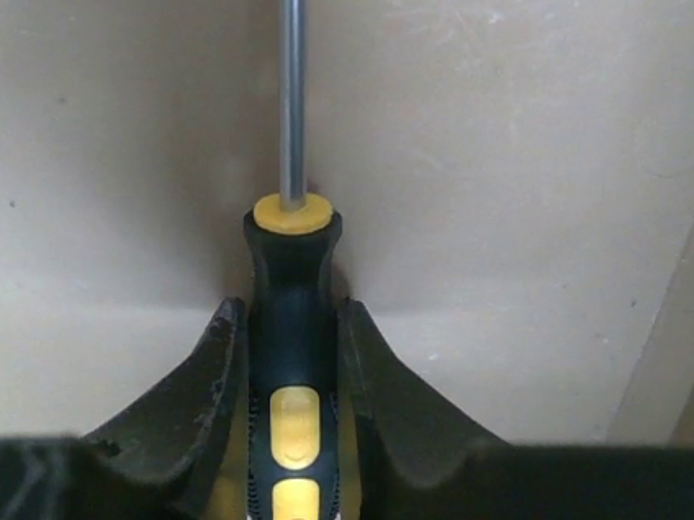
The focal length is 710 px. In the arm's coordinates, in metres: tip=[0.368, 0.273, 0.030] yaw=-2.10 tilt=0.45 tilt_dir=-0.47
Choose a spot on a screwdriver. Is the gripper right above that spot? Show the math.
Screwdriver: pixel (292, 223)
Spot straight below the gripper: (299, 313)
Offset right in the image ≈ -0.001 m
Offset up in the image ≈ 0.027 m
Image right, in the arm's axes = (cos(yaw), sin(yaw)) = (cos(-2.10), sin(-2.10)) = (-0.505, -0.863)
Image up, in the arm's axes = (-sin(yaw), cos(yaw)) = (0.863, -0.505)
Move = offset right * image right + offset up * image up = -0.001 * (-0.505, -0.863) + 0.027 * (0.863, -0.505) = (0.024, -0.013) m
Target = tip + move = (0.368, 0.273) + (0.024, -0.013) = (0.392, 0.260) m
Length of the move = sqrt(0.024^2 + (-0.013)^2) = 0.027 m
Lined up (within 0.02 m)? 0.027 >= 0.02, so no
